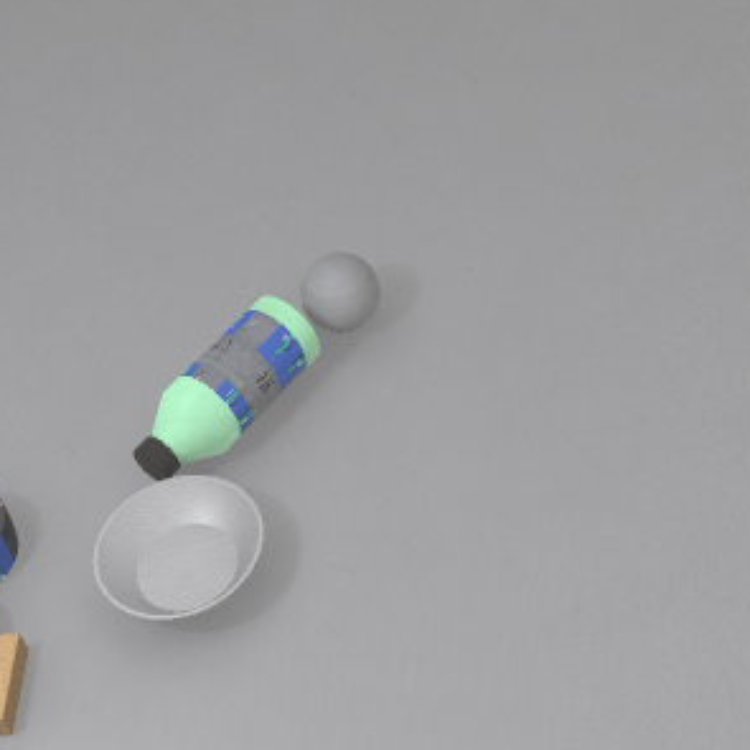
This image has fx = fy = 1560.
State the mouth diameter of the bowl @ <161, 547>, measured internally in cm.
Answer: around 10.3 centimetres
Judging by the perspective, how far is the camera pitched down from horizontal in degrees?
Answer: around 47 deg
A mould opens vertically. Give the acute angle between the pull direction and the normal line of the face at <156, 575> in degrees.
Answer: around 0 deg
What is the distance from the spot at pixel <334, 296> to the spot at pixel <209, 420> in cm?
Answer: around 12.9 centimetres
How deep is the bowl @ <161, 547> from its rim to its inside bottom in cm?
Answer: around 2.4 centimetres
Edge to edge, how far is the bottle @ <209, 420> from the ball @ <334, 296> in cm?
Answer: around 1.7 centimetres
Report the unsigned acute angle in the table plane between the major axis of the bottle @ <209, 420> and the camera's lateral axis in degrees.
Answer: around 52 deg
